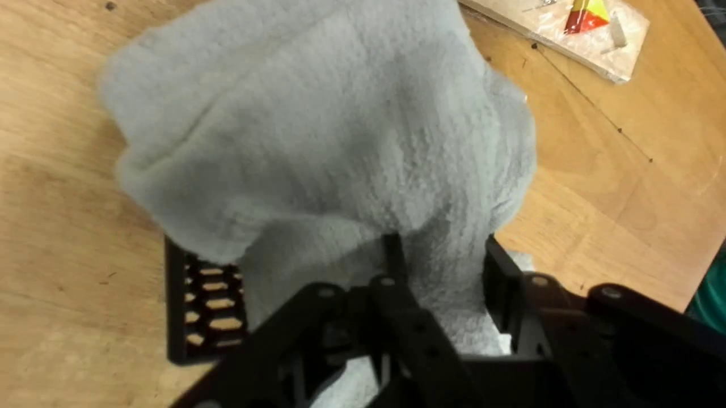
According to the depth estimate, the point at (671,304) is 21 in from the camera.
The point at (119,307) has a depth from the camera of 10 in.
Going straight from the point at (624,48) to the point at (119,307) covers 17 in.
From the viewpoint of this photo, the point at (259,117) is 5 in away.
